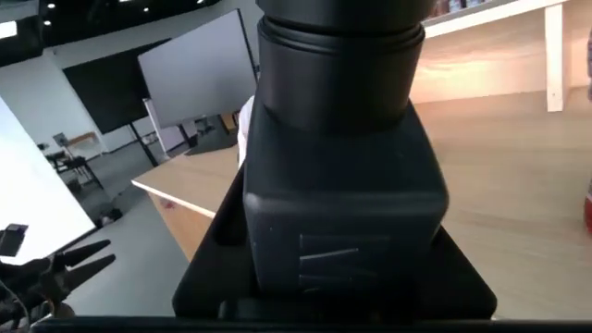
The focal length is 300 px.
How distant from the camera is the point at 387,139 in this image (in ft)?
0.205

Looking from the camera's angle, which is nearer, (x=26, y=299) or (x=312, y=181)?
(x=312, y=181)

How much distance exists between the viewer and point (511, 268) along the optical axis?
261 millimetres

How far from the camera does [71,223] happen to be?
2641 millimetres

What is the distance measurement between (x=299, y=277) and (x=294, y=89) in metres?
0.040

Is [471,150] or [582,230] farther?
[471,150]

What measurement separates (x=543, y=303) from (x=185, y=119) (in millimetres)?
1117

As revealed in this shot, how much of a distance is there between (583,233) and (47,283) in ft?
2.114

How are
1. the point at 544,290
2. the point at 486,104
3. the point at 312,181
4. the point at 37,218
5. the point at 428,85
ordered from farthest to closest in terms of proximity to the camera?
the point at 37,218
the point at 428,85
the point at 486,104
the point at 544,290
the point at 312,181

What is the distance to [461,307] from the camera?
65 mm

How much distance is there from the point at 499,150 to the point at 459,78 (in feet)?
0.867

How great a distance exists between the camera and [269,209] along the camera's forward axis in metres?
0.054

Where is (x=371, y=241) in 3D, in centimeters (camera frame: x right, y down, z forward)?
(1.5, 1.5, 5.9)

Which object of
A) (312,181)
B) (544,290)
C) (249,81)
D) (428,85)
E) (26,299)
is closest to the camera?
(312,181)

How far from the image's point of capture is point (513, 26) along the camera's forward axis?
506 mm

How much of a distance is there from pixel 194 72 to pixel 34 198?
2380 millimetres

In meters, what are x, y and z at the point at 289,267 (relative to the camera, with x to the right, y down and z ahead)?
(-0.001, 0.022, 0.065)

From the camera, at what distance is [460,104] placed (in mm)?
604

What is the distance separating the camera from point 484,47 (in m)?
0.555

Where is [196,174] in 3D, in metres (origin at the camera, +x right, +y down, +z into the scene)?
(-0.289, 0.026, 0.906)

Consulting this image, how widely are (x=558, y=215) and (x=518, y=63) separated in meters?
0.365

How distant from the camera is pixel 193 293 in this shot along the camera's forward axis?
67 millimetres

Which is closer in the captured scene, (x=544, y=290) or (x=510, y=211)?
(x=544, y=290)
